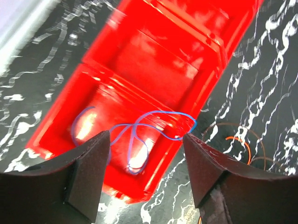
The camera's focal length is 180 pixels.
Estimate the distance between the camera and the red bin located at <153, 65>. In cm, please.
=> 31.2 centimeters
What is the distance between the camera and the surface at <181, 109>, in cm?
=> 30.5 centimeters
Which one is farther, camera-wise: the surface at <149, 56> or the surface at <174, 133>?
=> the surface at <149, 56>
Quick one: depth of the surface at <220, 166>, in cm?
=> 8.4 centimeters
